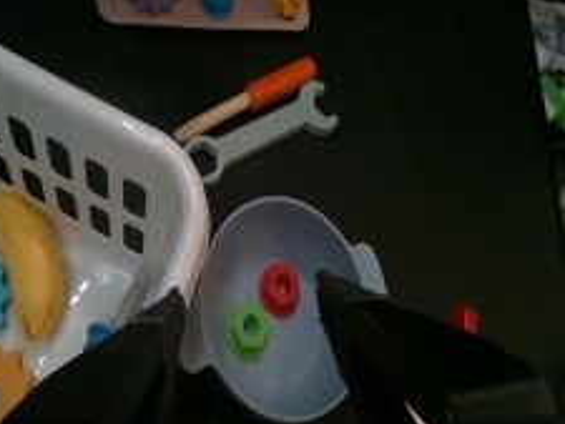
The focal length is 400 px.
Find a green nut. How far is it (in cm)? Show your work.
Position in the image: (254, 317)
Endpoints: (229, 332), (267, 332)
Size in pixels = 267 − 229 = 38 px
Actual size ≈ 2.6 cm
Depth = focal length × actual size ÷ size in pixels = 400 × 2.6 ÷ 38 = 27.4 cm
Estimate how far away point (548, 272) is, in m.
0.358
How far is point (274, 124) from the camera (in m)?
0.341
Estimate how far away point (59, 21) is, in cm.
33.6
